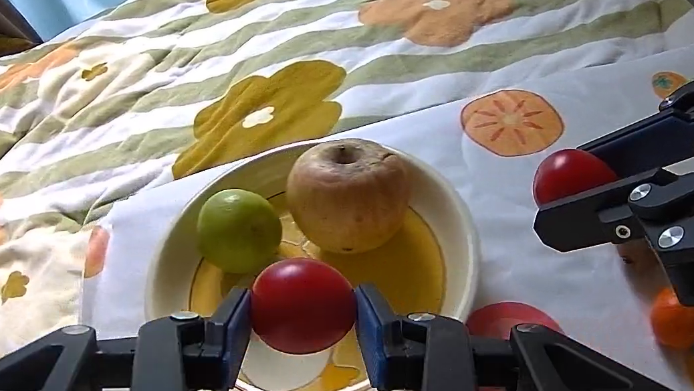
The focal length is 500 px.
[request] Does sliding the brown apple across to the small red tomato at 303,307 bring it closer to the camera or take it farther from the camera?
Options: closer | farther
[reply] closer
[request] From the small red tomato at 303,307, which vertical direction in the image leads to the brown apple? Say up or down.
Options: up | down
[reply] up
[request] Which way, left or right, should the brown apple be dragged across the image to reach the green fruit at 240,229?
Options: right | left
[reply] left
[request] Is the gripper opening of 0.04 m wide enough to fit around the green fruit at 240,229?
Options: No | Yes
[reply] No
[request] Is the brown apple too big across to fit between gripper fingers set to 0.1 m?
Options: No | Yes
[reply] No
